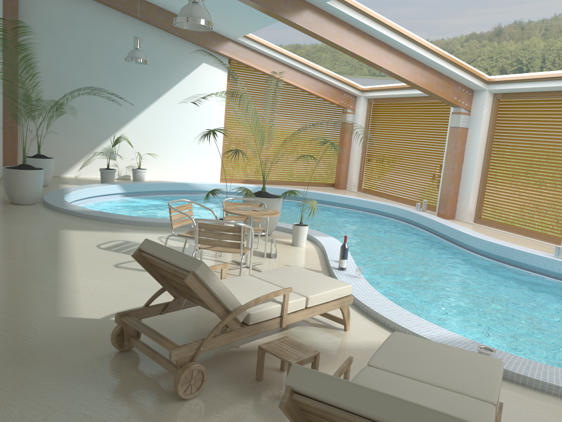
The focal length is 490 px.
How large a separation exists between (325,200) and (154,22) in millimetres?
6672

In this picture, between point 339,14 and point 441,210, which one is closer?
point 339,14

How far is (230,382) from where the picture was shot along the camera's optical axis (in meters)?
3.32

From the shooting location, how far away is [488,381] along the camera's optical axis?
272cm

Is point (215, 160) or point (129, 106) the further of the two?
point (215, 160)

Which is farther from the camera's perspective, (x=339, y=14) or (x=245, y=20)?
(x=245, y=20)

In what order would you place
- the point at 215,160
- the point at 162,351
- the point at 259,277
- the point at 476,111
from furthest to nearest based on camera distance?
1. the point at 215,160
2. the point at 476,111
3. the point at 259,277
4. the point at 162,351

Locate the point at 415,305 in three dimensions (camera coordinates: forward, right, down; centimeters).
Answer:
(603, 167, 117)

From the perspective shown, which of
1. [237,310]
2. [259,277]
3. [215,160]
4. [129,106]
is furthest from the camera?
[215,160]

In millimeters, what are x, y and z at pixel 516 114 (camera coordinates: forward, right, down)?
(10838, 5237, -2145)

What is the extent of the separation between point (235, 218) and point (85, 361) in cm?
362

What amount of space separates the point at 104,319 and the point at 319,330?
6.11 ft

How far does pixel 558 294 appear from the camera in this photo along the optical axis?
709 cm

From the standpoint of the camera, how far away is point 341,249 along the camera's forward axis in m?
6.02

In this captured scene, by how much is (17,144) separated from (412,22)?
15240 millimetres

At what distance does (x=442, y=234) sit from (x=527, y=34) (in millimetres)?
10617

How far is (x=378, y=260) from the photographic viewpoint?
8.12 metres

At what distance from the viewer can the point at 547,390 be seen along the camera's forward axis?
3.57 metres

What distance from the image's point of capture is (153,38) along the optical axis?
13.2 metres

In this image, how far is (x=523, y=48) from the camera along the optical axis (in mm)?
17233

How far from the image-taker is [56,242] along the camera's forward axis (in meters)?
6.46

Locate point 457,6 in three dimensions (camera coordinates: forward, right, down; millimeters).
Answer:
(18733, 6812, -7847)

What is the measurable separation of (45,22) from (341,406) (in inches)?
521
